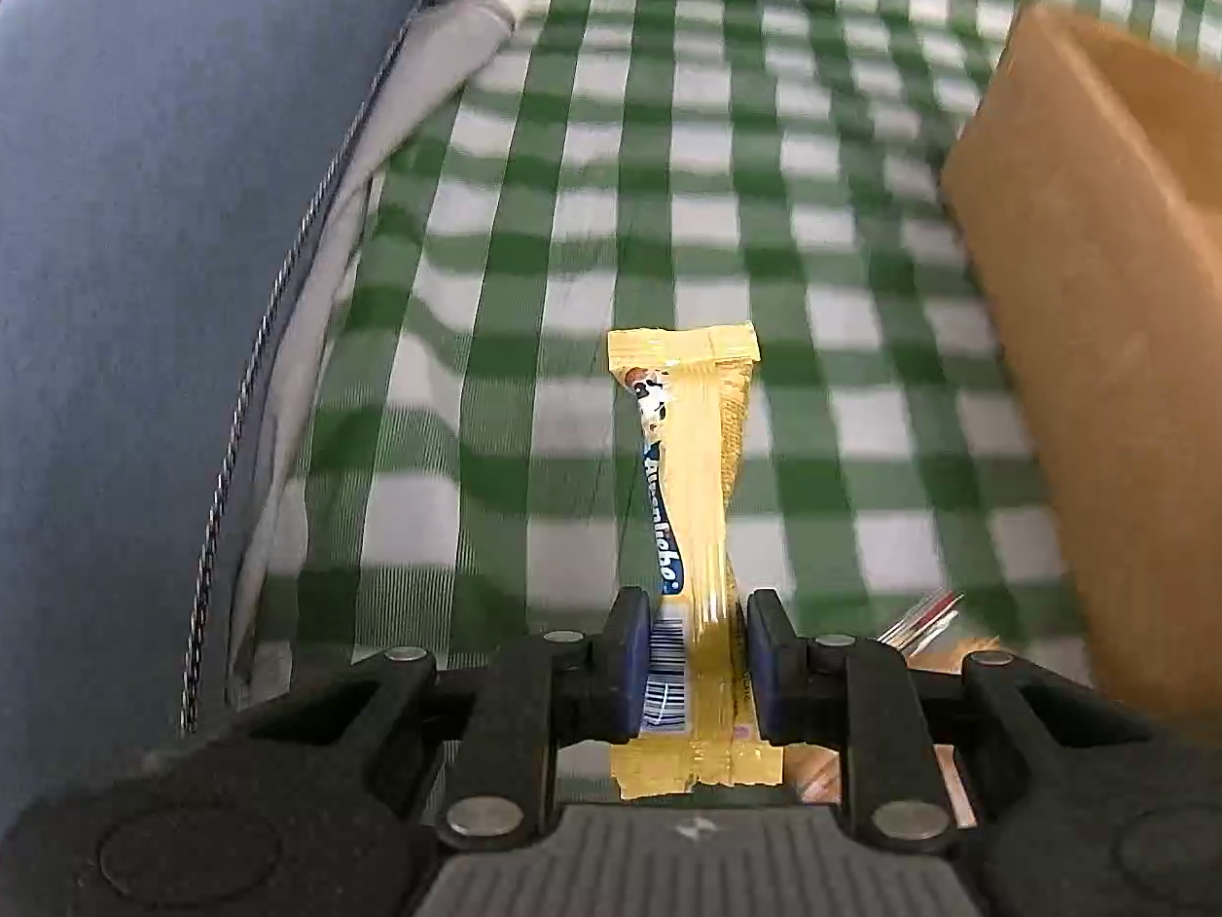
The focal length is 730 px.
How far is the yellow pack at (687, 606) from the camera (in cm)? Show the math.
Actual span ≈ 10.0 cm
Endpoints: (672, 331), (697, 781)
Span in pixels = √((697 - 672)² + (781 - 331)²) = 451 px
Depth = focal length × actual span / span in pixels = 730 × 10.0 / 451 = 16.2 cm
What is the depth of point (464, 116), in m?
0.35
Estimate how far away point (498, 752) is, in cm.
6.9
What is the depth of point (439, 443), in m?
0.25
